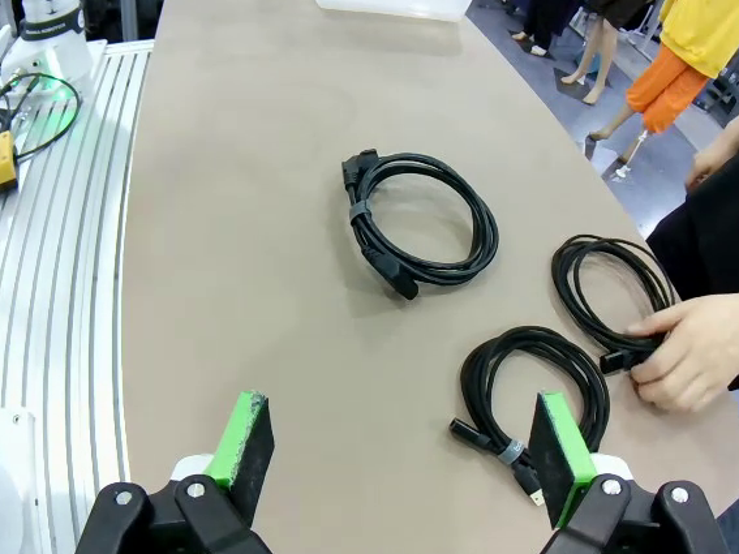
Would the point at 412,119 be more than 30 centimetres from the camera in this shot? Yep
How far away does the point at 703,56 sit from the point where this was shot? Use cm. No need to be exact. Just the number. 162
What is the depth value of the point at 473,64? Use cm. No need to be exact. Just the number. 73
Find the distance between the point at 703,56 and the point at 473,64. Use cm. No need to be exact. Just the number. 177
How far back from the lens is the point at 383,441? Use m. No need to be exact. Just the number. 0.34
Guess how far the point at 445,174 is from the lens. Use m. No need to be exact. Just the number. 0.47
